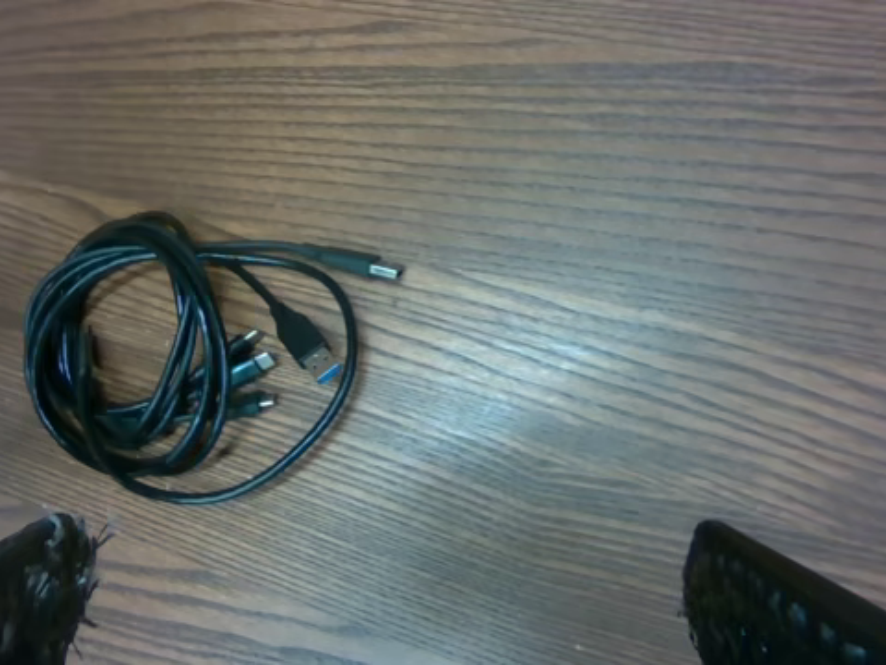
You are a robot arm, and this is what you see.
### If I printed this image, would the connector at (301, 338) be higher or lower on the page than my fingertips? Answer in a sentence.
The connector at (301, 338) is higher in the image.

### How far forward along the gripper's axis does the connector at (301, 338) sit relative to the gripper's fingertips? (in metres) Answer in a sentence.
In the pointing direction, the distance still to close between the jaws and the connector at (301, 338) is 0.179 m.

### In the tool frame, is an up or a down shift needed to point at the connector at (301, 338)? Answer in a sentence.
To aim directly at the connector at (301, 338), the end effector must shift, in its own frame, down.

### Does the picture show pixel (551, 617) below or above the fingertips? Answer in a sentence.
Pixel (551, 617) appears below the fingertips in the picture.

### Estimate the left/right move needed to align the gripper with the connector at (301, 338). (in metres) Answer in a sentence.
The arm's lateral step to align the jaws with the connector at (301, 338) is 0.045 m to the left.

